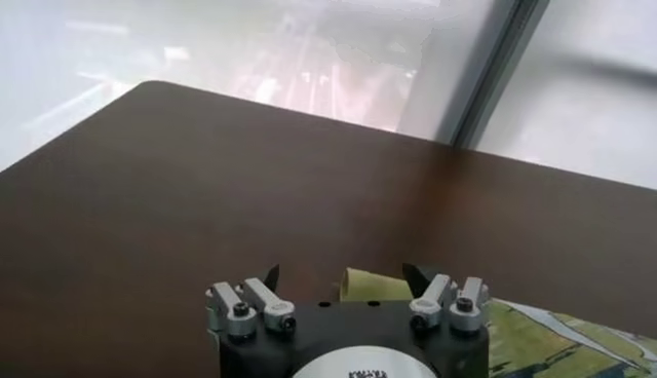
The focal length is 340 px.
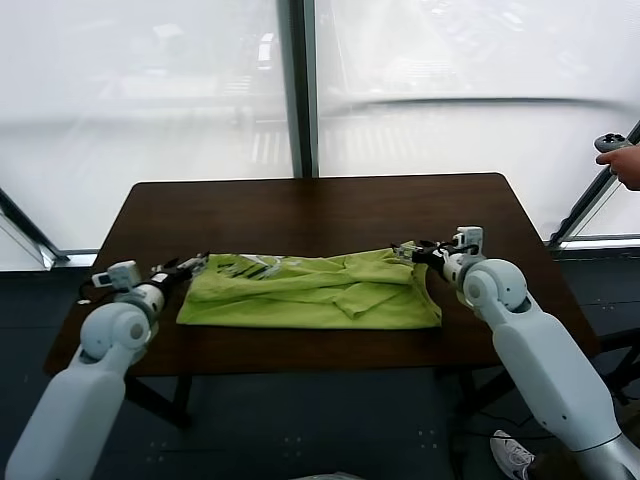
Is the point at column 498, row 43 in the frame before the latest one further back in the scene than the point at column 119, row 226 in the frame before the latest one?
yes
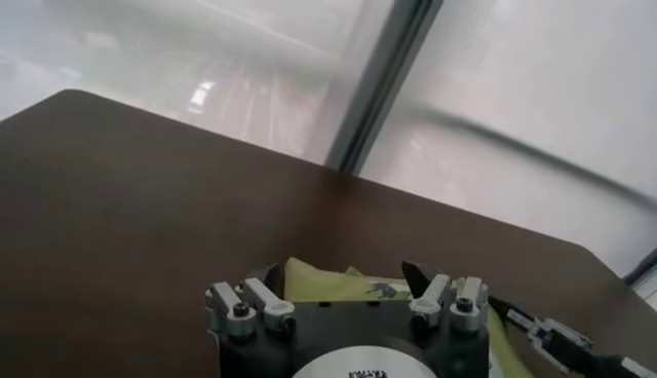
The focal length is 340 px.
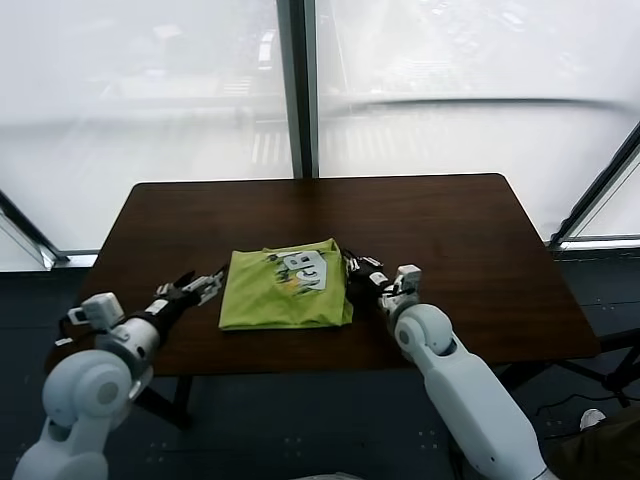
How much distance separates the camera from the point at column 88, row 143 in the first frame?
Roughly 328 mm from the viewpoint.
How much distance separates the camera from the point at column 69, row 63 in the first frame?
It's about 584 mm away.
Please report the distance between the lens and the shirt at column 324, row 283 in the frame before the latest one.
Around 376 mm.
